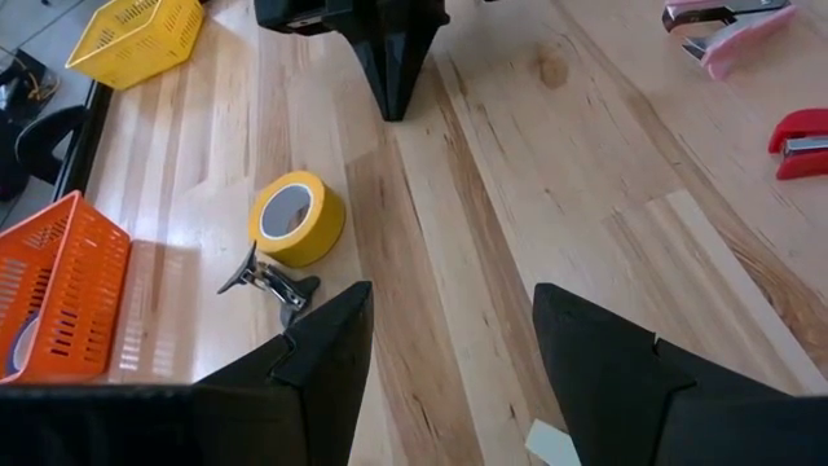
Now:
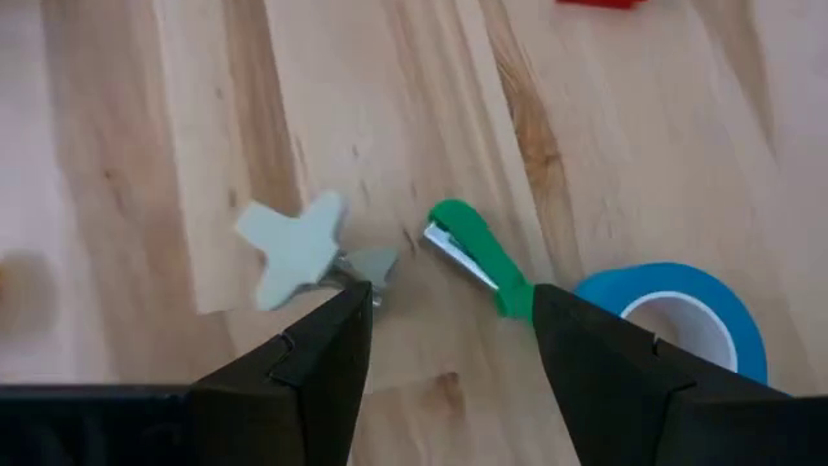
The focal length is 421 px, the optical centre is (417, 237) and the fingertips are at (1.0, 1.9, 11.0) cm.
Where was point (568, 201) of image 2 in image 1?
out of view
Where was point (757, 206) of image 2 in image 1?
out of view
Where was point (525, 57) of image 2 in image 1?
[765, 240]
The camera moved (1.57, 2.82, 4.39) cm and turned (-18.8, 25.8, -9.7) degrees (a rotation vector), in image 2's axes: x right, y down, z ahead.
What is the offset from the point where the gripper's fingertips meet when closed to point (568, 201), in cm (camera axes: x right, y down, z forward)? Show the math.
Same point in image 1: out of view, so can't triangulate
Estimated depth ≈ 16.7 cm
Right of the camera = (x − centre x) × depth ÷ focal length = (568 − 417) × 16.7 ÷ 421 = 6.0 cm
Down from the camera = (y − centre y) × depth ÷ focal length = (201 − 237) × 16.7 ÷ 421 = -1.4 cm
From the fingertips = (right, down, depth) − fingertips = (6.0, -1.4, 16.7) − (1.0, 1.9, 11.0) = (5.0, -3.3, 5.7) cm
Is that point where the fingertips would close? no
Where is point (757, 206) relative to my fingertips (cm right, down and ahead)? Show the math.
Same point in image 1: out of view, so can't triangulate
Estimated depth ≈ 17.2 cm
Right of the camera ≈ 14.1 cm
Down from the camera ≈ -1.3 cm
From the fingertips = (right, down, depth) − fingertips = (14.1, -1.3, 17.2) − (1.0, 1.9, 11.0) = (13.1, -3.2, 6.2) cm
Is that point where the fingertips would close? no
